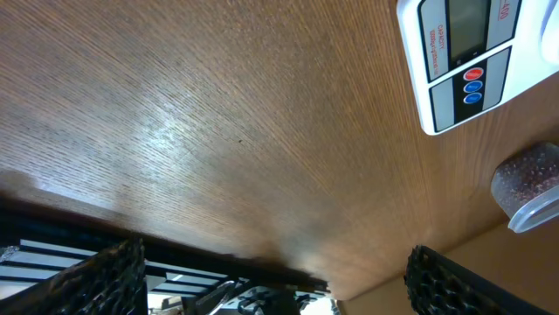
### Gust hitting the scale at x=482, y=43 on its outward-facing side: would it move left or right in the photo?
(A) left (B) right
A

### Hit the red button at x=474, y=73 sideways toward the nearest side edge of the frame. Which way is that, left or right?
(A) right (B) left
A

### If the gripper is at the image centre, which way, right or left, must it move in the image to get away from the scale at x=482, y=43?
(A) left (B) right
A

